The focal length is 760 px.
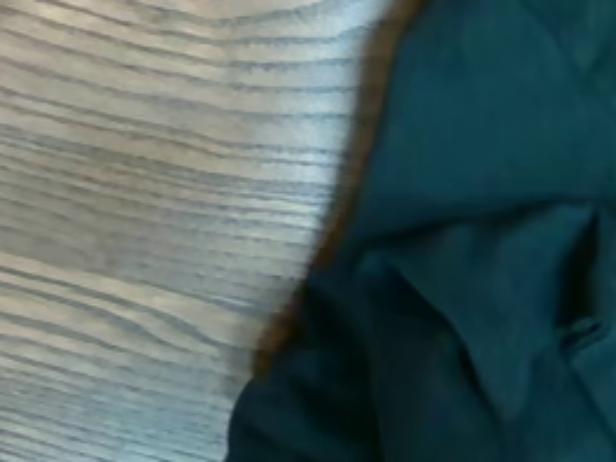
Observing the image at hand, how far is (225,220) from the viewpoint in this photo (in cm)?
24.8

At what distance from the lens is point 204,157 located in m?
0.25

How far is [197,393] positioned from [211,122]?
8.9cm

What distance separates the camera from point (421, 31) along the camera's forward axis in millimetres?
231

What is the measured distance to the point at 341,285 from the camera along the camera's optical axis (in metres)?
0.24

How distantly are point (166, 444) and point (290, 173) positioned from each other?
0.10m

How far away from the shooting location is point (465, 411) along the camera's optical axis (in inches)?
9.17

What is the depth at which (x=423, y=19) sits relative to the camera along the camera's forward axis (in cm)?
23.2

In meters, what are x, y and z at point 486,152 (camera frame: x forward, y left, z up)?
(0.236, -0.057, 0.025)

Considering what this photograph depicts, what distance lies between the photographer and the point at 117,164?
9.70 inches

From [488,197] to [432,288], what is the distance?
0.04 m

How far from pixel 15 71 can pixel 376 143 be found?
117 millimetres

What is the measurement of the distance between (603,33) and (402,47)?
0.208 ft

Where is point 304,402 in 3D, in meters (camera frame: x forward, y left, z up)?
(0.250, 0.001, -0.055)

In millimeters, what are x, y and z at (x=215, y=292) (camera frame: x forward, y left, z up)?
(252, 30, -20)

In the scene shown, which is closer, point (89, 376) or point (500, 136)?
point (500, 136)

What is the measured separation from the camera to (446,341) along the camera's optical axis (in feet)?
0.78

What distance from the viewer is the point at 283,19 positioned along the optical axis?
239 mm

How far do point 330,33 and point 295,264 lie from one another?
76mm
